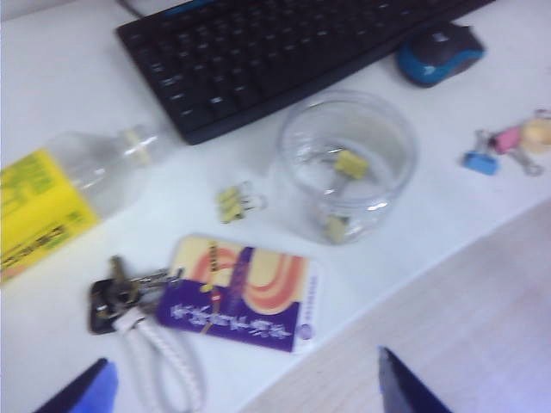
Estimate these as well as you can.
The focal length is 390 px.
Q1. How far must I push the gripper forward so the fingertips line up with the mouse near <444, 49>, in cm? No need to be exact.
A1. 33 cm

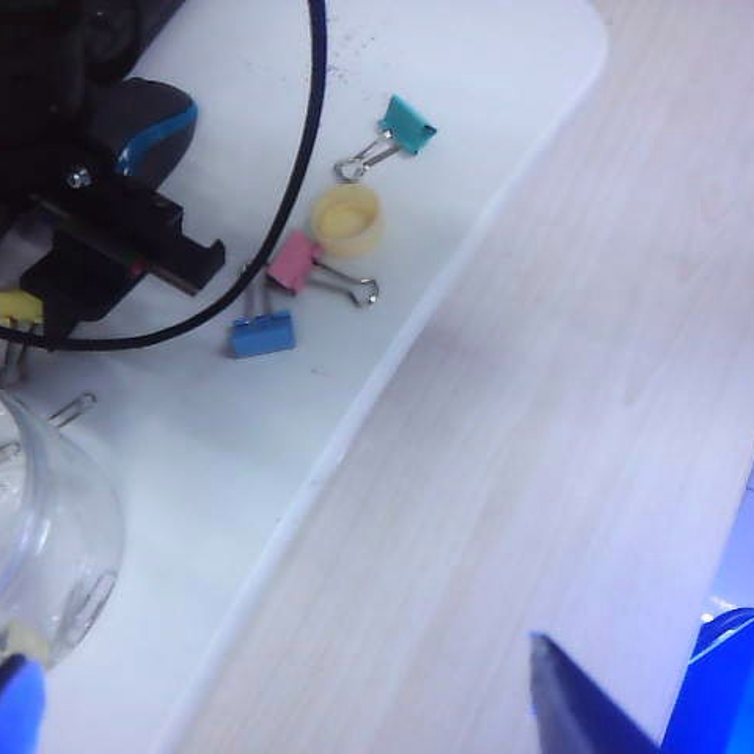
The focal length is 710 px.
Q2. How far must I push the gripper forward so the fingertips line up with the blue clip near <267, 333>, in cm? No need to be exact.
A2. 21 cm

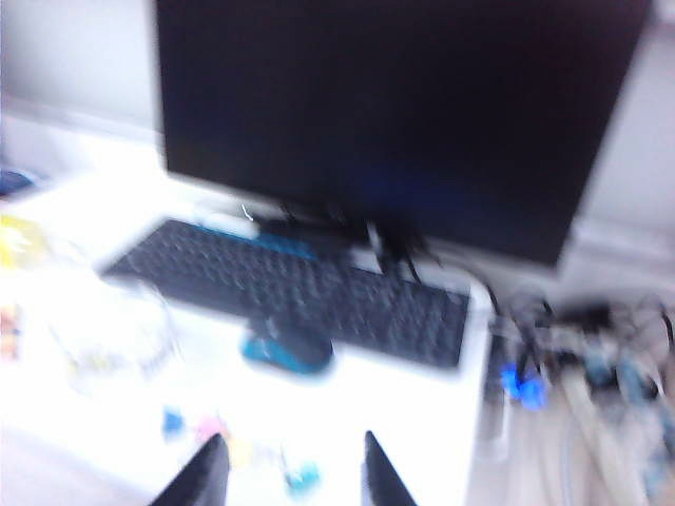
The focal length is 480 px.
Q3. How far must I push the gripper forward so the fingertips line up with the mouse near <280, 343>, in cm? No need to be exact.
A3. 29 cm

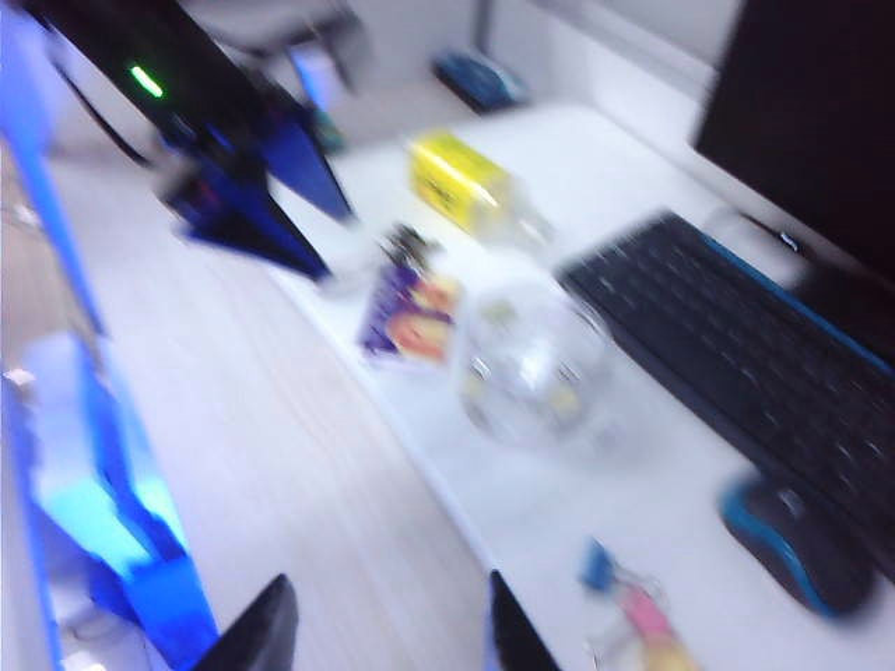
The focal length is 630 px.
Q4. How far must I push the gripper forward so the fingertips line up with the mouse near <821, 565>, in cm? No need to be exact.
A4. 19 cm

